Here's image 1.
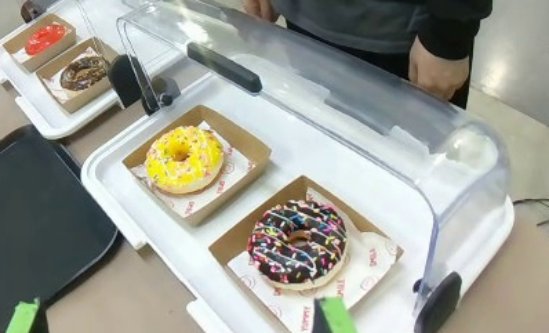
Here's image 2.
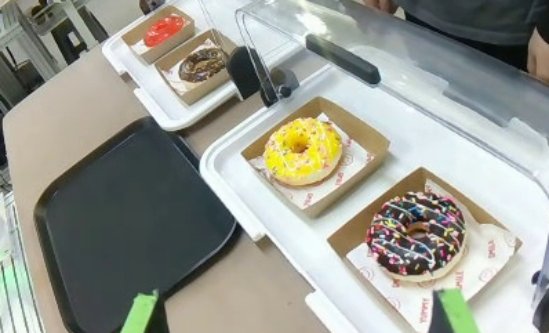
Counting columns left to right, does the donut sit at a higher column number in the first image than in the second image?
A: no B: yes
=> A: no
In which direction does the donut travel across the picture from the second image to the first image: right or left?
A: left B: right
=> A: left
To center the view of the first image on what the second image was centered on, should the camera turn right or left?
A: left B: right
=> A: left
